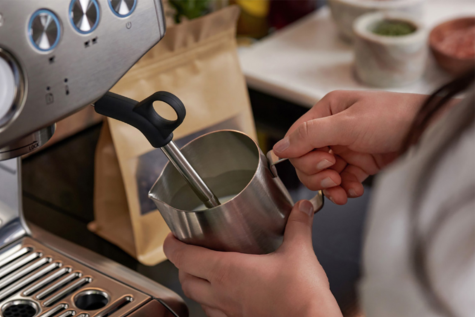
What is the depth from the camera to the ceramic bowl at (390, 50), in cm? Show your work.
Edges: (390, 12), (390, 88)
True span across the line of sight ≈ 9.4 cm
Span in pixels = 88 - 12 = 76 px
Focal length ≈ 1140 px
Depth = focal length · true span / span in pixels = 1140 · 9.4 / 76 = 141.0 cm
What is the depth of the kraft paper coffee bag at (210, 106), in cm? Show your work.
Edges: (235, 29), (87, 226)
True span across the line of sight ≈ 22.6 cm
Span in pixels = √((235 - 87)² + (226 - 29)²) = 246 px
Depth = focal length · true span / span in pixels = 1140 · 22.6 / 246 = 104.7 cm
